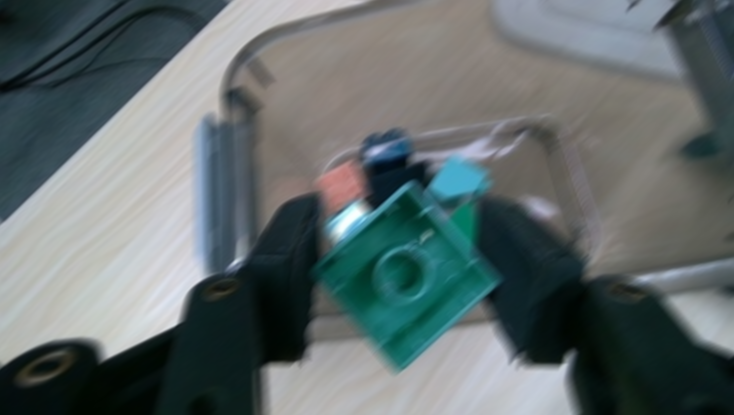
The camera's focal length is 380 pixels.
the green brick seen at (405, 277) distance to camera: 0.095 m
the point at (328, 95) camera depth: 0.271 m
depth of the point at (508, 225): 0.088 m
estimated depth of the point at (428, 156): 0.304 m
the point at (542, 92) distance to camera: 0.309 m
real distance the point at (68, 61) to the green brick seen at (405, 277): 1.648 m
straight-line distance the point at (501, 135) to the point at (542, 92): 0.054 m
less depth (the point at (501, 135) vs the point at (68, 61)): the point at (501, 135)
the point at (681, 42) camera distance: 0.187 m
